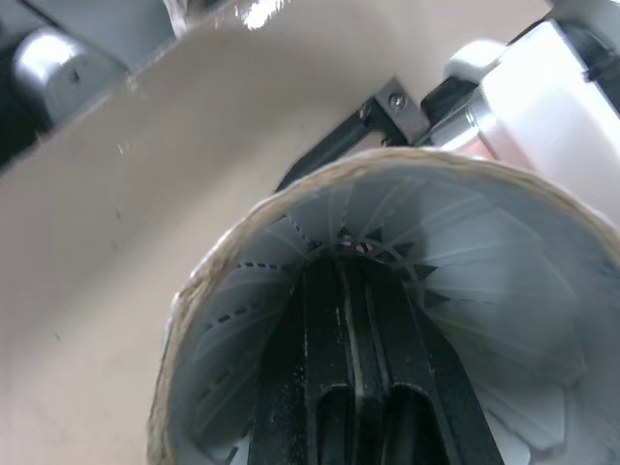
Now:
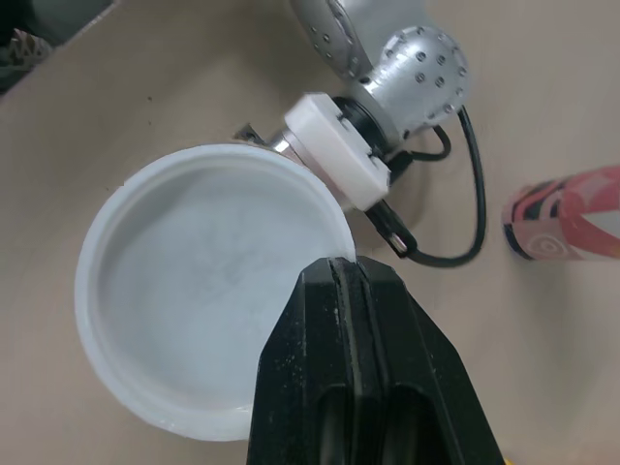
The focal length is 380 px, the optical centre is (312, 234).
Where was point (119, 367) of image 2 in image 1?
moved
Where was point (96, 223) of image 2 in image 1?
moved
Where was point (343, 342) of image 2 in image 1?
on the gripper
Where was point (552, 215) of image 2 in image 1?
out of view
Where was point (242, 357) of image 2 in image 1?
out of view
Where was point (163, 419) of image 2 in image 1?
moved
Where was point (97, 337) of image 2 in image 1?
moved
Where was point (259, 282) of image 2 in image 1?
out of view
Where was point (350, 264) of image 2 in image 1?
on the gripper
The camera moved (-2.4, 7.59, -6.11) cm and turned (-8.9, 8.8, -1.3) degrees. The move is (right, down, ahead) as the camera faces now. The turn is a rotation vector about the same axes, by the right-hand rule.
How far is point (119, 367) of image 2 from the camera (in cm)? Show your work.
In image 1: it moved, so can't triangulate
Depth by eye ≈ 8.7 cm
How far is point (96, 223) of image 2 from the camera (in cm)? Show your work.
In image 1: it moved, so can't triangulate
Depth by eye ≈ 8.4 cm
